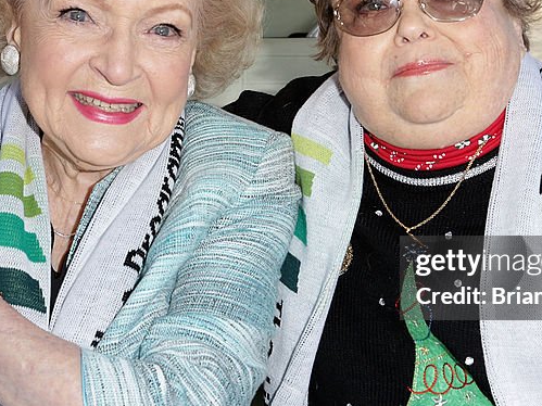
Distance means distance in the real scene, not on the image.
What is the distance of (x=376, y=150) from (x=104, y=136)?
549 mm

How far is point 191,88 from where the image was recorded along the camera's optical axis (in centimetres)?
224

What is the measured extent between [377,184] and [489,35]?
369mm

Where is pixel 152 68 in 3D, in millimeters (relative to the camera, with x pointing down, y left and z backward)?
(-249, 219, -2054)

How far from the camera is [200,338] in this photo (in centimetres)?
182

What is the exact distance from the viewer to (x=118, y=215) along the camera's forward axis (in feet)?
6.66

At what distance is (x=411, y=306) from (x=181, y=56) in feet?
2.10

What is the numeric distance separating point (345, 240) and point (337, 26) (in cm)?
42

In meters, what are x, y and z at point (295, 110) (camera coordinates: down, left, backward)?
(-0.20, -0.05, -2.42)

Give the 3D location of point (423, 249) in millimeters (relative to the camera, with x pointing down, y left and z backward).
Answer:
(88, -290, -2116)

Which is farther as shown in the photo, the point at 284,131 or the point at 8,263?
the point at 284,131

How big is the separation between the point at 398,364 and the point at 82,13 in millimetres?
877

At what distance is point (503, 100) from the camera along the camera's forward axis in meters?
2.11

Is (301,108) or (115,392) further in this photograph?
(301,108)

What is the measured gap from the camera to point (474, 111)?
2082 millimetres

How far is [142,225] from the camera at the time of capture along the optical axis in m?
2.02

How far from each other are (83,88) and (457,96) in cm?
69

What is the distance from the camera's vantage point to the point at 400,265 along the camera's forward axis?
2.13 m

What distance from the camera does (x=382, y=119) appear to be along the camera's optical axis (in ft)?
6.92

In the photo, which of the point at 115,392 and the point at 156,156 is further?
the point at 156,156

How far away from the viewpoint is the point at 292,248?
2.19m
